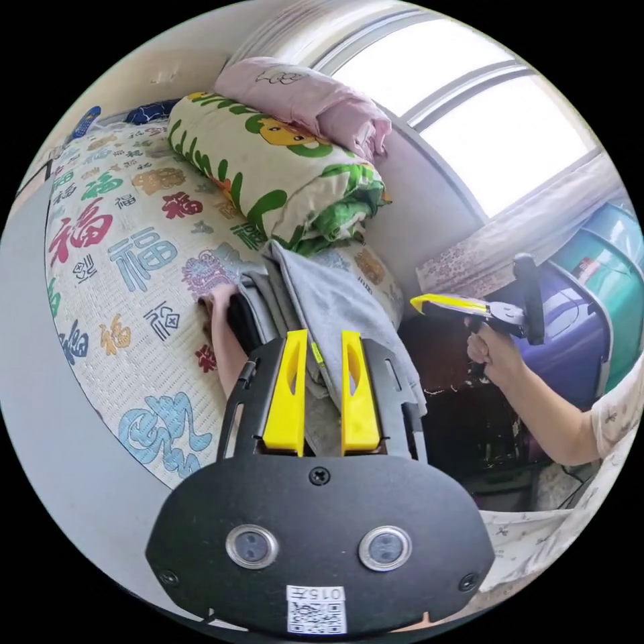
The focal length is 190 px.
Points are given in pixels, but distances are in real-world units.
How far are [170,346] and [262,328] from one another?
0.244 metres

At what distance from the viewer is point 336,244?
0.931 meters

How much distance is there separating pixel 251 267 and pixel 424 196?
3.520 ft

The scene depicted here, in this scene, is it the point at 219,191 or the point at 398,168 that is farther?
the point at 398,168

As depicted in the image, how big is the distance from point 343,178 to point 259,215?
299 millimetres

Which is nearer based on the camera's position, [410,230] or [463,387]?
[463,387]

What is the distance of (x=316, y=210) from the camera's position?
51.4cm

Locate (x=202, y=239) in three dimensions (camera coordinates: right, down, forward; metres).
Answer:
(-0.401, -0.296, 0.505)

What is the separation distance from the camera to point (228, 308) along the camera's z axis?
0.379 meters

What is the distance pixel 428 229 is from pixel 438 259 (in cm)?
20.6

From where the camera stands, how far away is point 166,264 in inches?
15.97

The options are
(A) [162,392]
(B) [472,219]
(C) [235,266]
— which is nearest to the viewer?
(A) [162,392]

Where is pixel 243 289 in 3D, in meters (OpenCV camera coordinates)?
(-0.174, -0.085, 0.382)

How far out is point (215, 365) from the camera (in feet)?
1.331

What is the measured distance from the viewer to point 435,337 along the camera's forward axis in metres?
0.857

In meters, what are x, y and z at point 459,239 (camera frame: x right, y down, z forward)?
(0.799, -0.528, 0.868)

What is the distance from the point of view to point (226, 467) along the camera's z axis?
0.151 ft

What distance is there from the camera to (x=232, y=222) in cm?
60.3

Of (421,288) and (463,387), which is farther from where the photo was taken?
(421,288)

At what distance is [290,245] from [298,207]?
5.08 inches

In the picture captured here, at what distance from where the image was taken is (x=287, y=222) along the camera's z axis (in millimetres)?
534

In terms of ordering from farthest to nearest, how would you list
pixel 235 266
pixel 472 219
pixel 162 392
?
1. pixel 472 219
2. pixel 235 266
3. pixel 162 392

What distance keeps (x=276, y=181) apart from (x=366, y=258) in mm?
722
